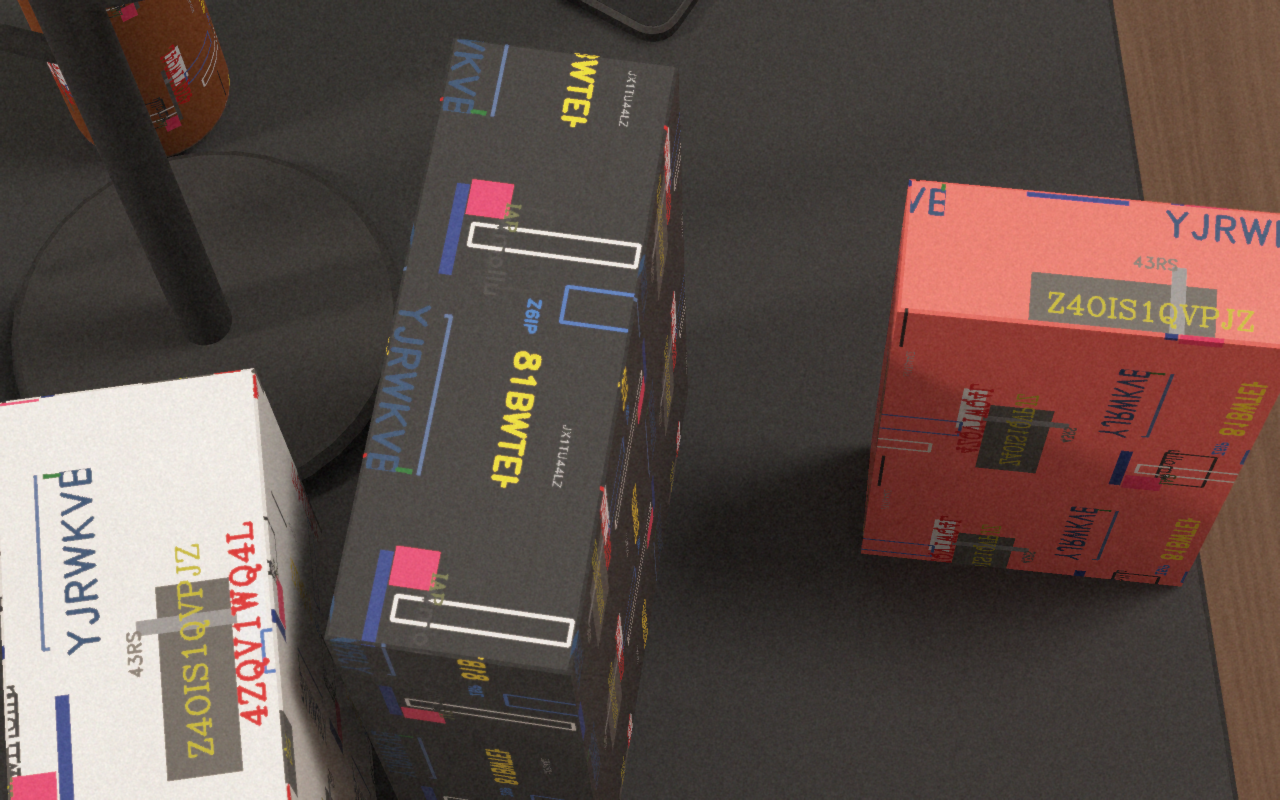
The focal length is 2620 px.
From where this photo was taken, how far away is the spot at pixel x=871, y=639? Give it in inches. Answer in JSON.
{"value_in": 30.9}

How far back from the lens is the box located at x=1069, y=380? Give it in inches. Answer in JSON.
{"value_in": 25.9}

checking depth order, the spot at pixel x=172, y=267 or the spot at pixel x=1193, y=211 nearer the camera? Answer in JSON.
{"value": "spot at pixel x=1193, y=211"}

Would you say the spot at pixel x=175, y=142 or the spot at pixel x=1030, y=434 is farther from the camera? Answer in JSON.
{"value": "spot at pixel x=175, y=142"}

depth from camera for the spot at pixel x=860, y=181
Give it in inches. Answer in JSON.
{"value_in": 33.3}

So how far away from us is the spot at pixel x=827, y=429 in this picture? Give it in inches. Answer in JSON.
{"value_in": 32.0}

